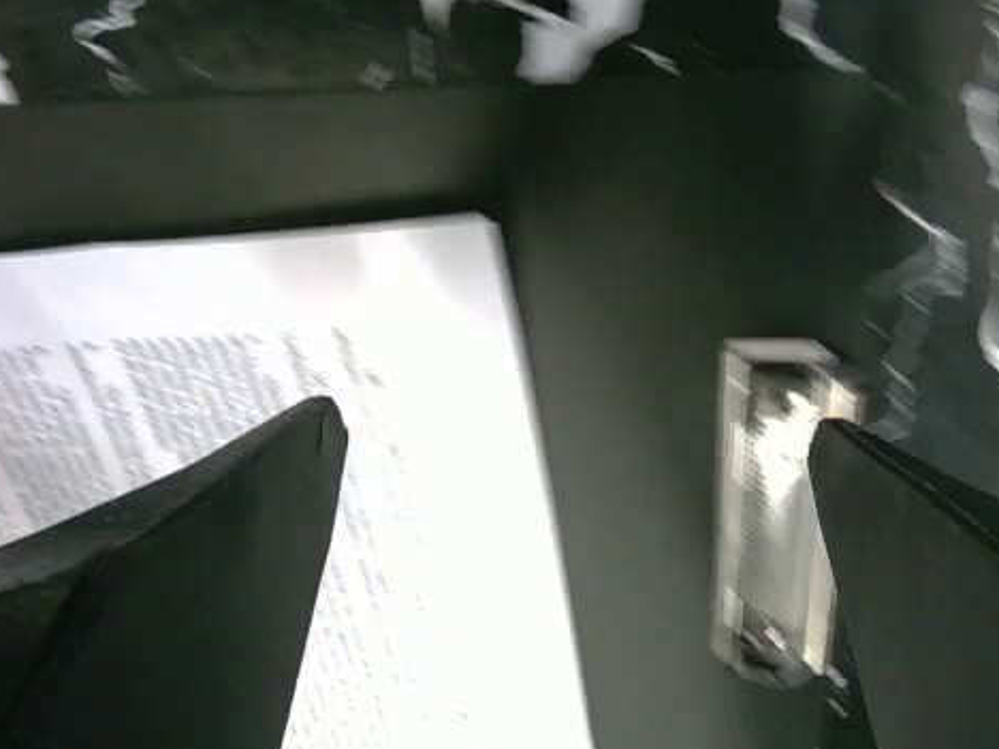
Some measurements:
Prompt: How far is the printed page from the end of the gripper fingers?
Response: approximately 14.1 centimetres

